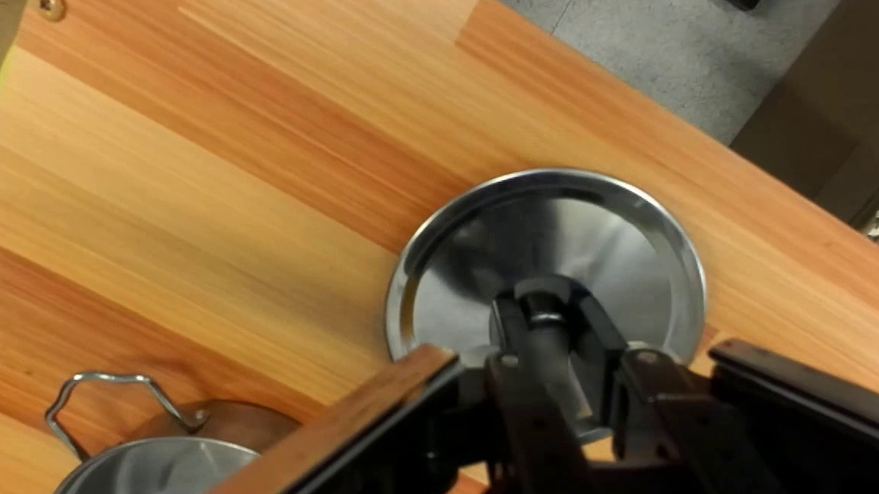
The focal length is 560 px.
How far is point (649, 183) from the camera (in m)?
0.162
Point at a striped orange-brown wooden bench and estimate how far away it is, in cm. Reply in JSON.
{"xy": [221, 183], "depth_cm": 16.4}
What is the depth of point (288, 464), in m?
0.092
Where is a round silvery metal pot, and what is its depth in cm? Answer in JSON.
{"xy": [133, 490], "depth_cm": 16.7}
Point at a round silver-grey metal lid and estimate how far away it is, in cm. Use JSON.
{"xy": [581, 237], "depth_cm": 16.6}
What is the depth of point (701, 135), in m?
0.158
